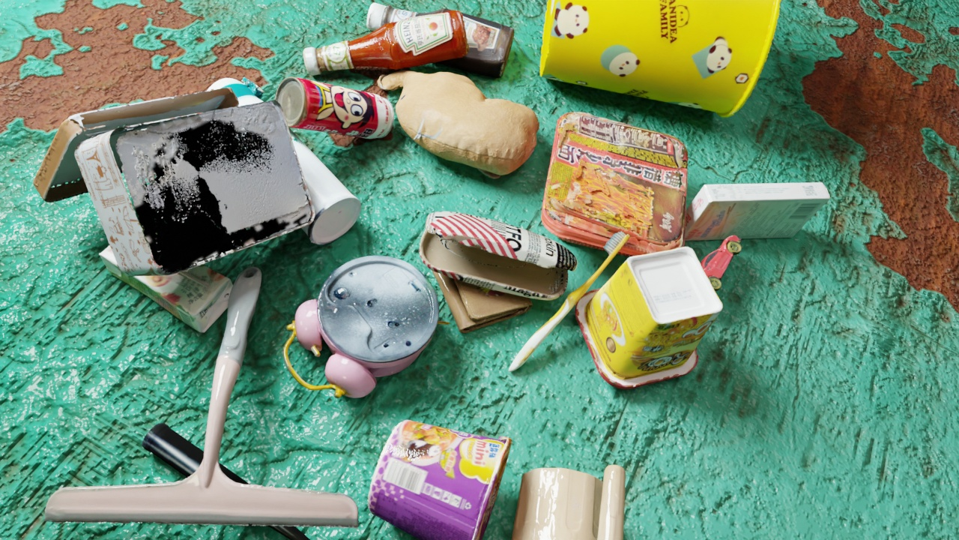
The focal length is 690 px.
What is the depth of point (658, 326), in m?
0.640
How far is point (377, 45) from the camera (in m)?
0.840
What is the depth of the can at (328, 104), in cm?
78.4
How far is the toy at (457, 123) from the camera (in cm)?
83.6
